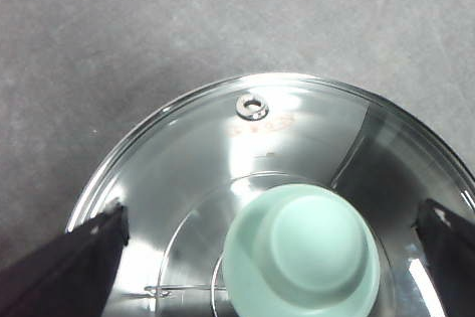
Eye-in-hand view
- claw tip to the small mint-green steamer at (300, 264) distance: 0.5 in
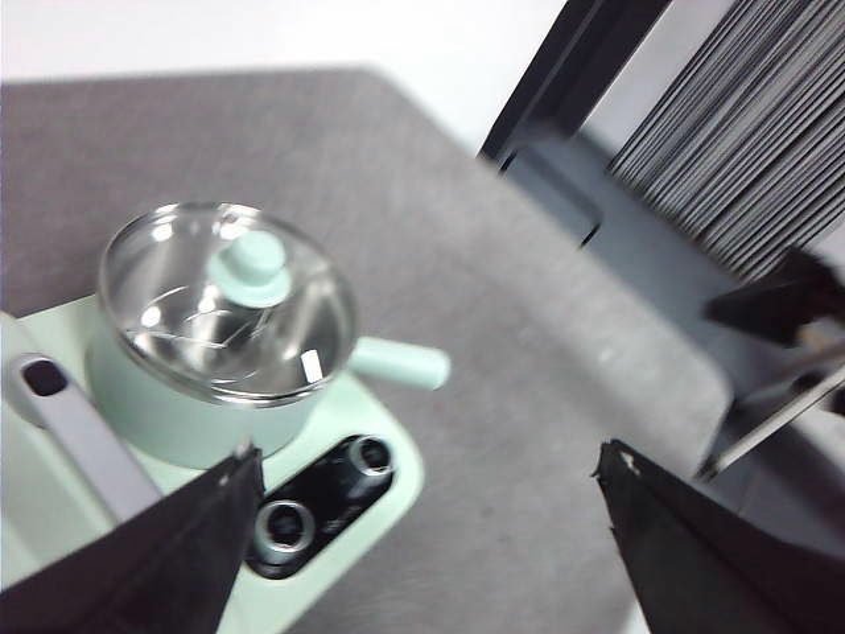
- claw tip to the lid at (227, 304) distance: 10.6 in
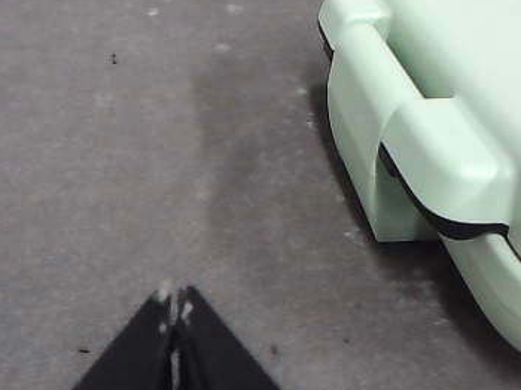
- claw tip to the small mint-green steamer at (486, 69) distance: 7.3 in
